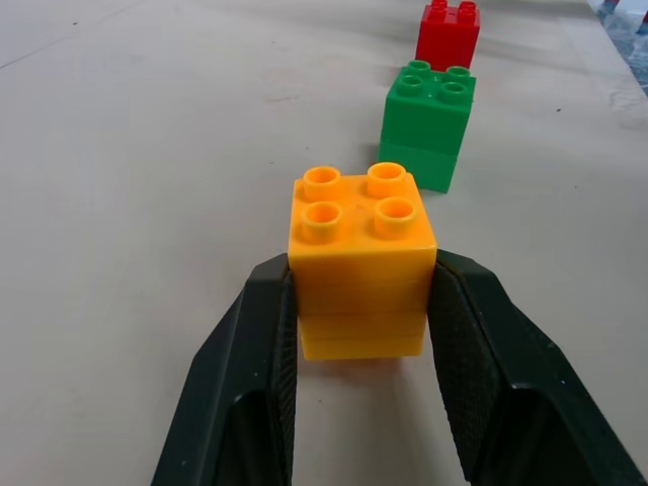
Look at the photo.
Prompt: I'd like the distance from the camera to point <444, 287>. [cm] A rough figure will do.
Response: 8 centimeters.

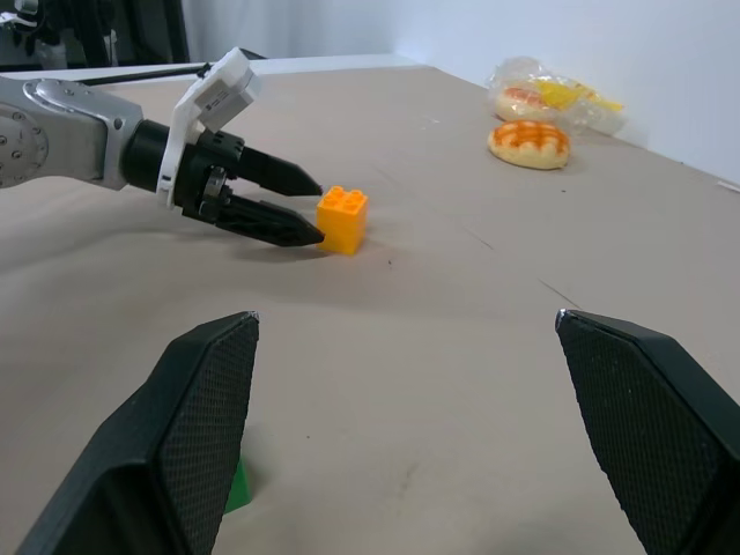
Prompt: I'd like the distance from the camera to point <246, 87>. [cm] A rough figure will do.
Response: 28 centimeters.

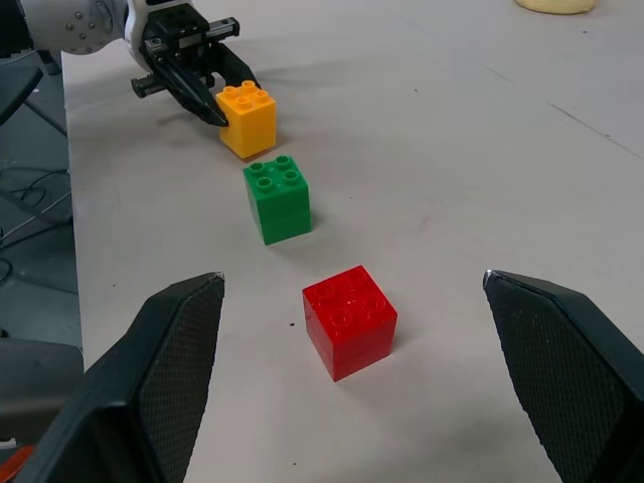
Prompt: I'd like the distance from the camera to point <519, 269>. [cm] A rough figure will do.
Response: 21 centimeters.

